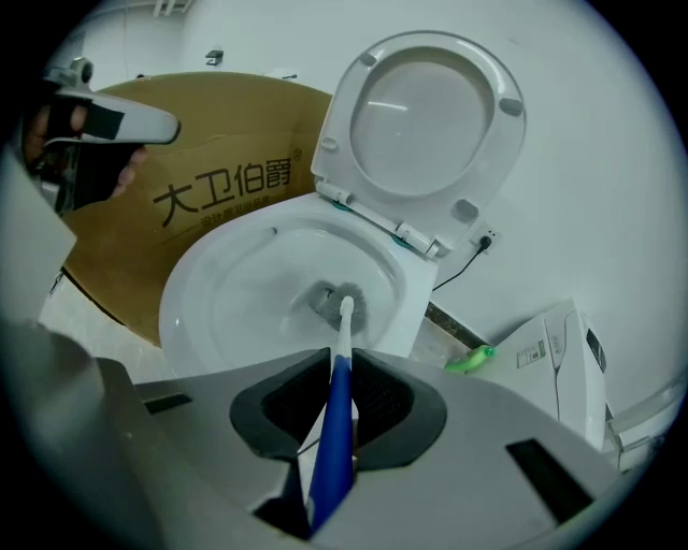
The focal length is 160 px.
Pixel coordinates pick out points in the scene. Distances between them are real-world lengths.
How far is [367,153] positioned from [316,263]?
0.916 feet

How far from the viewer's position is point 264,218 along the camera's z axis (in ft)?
0.951

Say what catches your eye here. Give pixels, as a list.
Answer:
- brush (335, 430)

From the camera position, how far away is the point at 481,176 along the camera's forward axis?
188mm

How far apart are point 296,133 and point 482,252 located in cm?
67.4

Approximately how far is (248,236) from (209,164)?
0.176m

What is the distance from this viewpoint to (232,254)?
0.256 m

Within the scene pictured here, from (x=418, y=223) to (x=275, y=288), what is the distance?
32.9 centimetres

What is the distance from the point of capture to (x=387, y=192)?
0.289 m

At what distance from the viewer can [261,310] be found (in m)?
0.306

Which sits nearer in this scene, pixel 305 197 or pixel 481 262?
pixel 305 197

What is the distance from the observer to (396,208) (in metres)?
0.301

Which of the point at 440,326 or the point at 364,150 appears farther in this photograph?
the point at 440,326

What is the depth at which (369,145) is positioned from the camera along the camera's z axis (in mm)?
272

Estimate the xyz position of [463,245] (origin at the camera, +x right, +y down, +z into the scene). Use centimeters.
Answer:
(40.7, -9.0, 47.6)

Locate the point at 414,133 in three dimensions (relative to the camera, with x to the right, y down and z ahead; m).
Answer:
(0.125, -0.245, 0.223)

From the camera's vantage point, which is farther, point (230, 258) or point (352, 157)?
point (352, 157)

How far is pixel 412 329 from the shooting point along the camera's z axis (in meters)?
0.203
